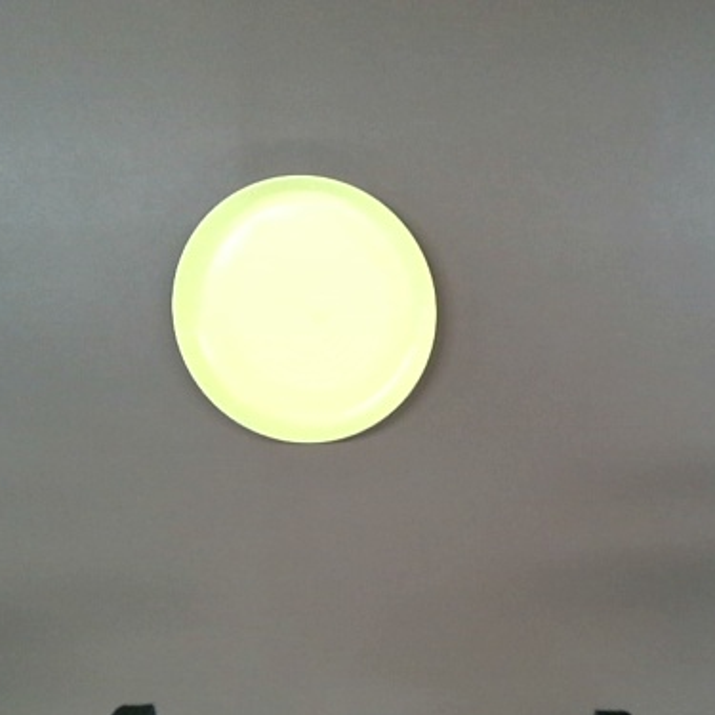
(1) The yellow plate near (302, 286): how wide?
Solution: roughly 0.187 meters
(2) distance from camera to the yellow plate near (302, 286)?
Solution: It's 0.529 meters away.
